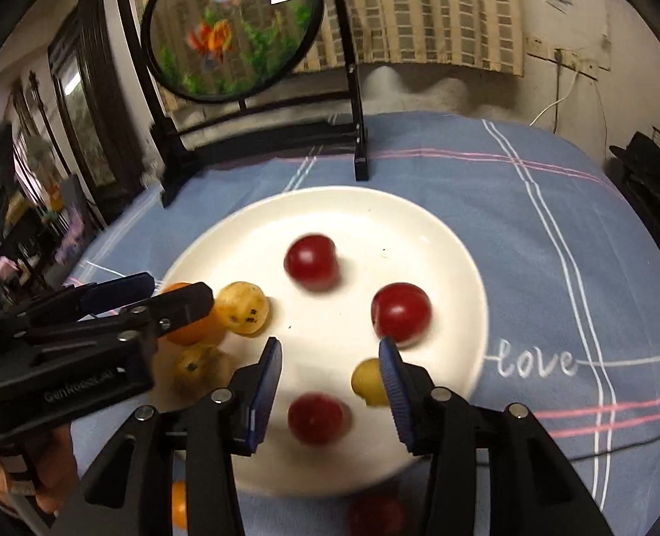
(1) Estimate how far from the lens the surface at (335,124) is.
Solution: 13.9 in
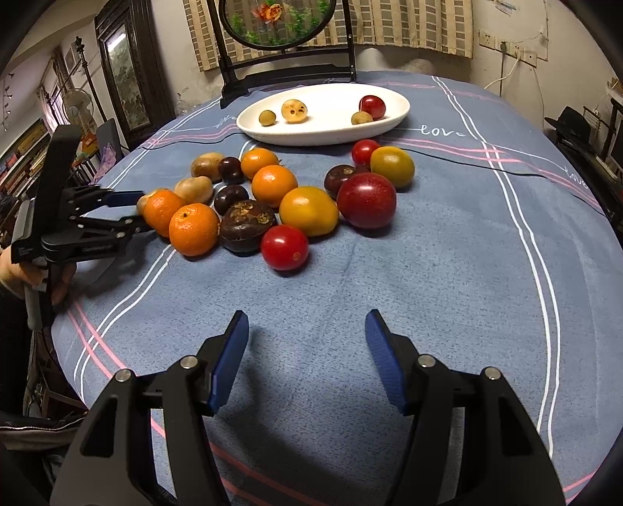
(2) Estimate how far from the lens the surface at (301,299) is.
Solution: 5.6 in
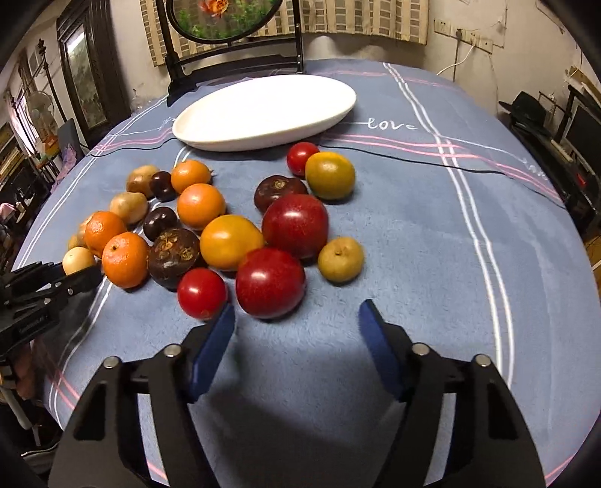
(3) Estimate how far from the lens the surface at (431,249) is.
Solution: 5.8 in
